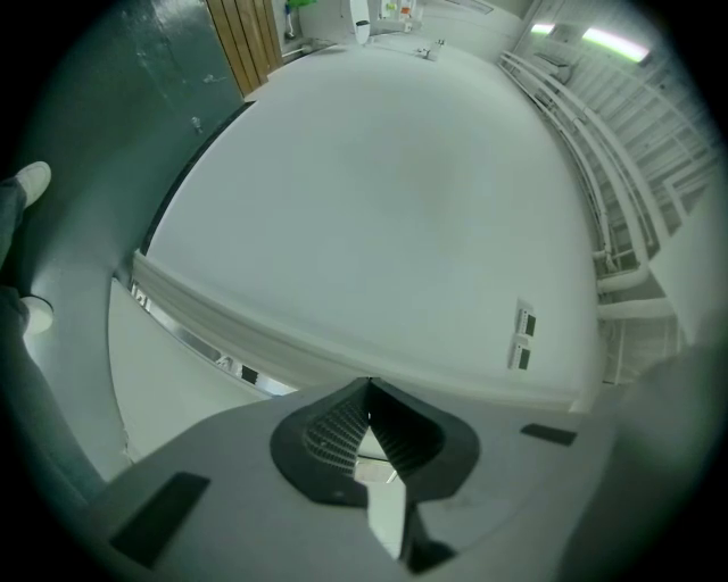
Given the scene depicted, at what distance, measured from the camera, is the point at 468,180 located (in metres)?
0.578

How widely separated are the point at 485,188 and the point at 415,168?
322mm

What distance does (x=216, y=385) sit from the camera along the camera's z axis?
1.013 ft

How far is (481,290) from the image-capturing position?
51.2 centimetres

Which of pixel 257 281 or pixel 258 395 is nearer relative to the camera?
pixel 258 395

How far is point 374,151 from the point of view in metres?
0.564

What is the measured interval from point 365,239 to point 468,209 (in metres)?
0.417

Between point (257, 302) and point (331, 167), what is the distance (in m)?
0.535

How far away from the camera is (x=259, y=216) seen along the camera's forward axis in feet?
1.645

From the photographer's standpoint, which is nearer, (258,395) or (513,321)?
(258,395)

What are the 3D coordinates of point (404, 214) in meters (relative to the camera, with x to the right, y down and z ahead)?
(0.130, -0.263, 0.530)

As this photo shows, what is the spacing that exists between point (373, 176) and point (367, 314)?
48.3cm

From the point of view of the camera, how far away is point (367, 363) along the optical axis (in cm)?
45.8

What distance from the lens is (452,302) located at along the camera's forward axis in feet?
1.640

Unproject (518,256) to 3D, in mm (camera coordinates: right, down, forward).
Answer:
(613, -149, 546)

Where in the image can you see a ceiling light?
[614,44]

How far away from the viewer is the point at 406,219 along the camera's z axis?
52.7cm

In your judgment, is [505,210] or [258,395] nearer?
[258,395]
